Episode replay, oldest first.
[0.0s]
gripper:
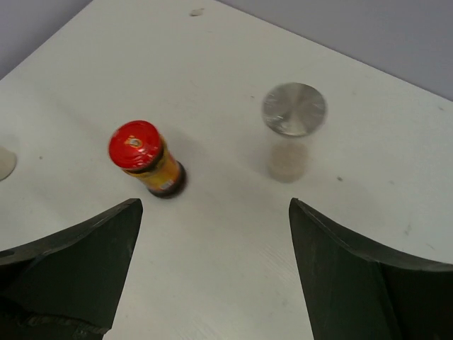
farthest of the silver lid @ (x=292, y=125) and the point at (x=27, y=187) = point at (x=27, y=187)
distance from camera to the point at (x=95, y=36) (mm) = 615
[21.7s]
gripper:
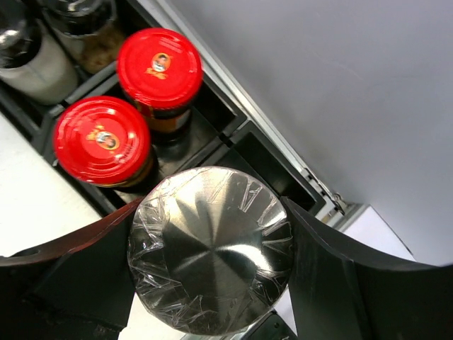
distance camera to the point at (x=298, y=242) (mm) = 113
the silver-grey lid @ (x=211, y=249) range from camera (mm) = 108
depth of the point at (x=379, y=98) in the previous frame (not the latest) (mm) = 454
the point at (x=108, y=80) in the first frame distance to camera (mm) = 559
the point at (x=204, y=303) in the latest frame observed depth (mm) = 107
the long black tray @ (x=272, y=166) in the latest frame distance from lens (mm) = 304
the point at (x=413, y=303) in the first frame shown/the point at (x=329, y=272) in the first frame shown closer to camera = point at (x=413, y=303) in the first frame shown
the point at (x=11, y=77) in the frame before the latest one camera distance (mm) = 604
